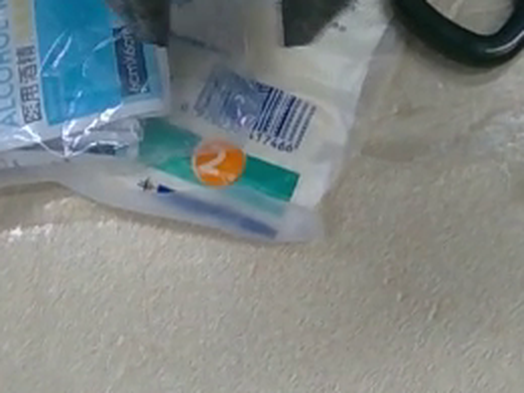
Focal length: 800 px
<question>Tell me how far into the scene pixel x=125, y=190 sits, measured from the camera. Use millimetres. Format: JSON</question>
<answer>{"answer_mm": 158}</answer>
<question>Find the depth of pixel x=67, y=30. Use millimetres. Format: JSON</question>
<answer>{"answer_mm": 152}</answer>
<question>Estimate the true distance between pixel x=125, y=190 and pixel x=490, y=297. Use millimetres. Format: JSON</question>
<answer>{"answer_mm": 73}</answer>
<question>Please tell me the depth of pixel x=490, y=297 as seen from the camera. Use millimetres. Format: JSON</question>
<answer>{"answer_mm": 155}</answer>
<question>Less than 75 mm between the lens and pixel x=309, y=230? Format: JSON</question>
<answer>{"answer": false}</answer>
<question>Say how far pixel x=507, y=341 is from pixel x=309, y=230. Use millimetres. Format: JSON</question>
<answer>{"answer_mm": 42}</answer>
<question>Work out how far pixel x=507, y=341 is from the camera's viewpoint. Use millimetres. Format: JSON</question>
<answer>{"answer_mm": 153}</answer>
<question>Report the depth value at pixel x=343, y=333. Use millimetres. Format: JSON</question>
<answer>{"answer_mm": 157}</answer>
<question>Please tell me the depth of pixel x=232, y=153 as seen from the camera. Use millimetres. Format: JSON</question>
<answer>{"answer_mm": 155}</answer>
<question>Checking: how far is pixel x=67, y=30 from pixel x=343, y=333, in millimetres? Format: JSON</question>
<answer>{"answer_mm": 80}</answer>
